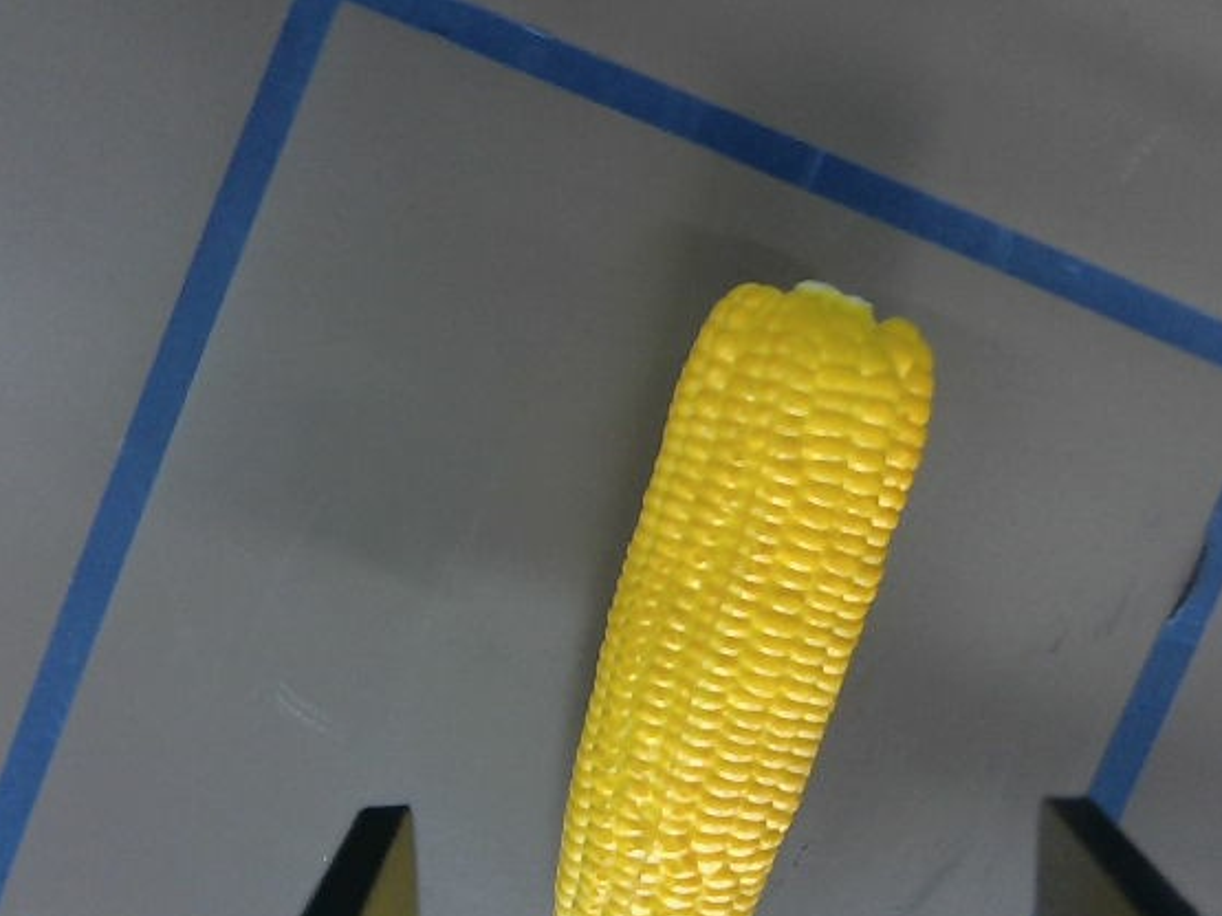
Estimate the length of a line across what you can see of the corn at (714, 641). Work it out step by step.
Physical size ≈ 4.9 cm
Edge pixels: (611, 611), (843, 679)
Size in the image = √((843 - 611)² + (679 - 611)²) = 242 px
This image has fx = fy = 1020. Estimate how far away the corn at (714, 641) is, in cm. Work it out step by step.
Distance from the camera = focal length × physical size / size in the image = 1020 × 4.9 / 242 = 20.7 cm
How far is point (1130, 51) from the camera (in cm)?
22.8
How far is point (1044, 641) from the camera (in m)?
0.238
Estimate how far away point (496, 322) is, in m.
0.231
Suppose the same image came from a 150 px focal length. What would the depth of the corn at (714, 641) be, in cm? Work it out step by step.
Distance from the camera = focal length × physical size / size in the image = 150 × 4.9 / 242 = 3.0 cm
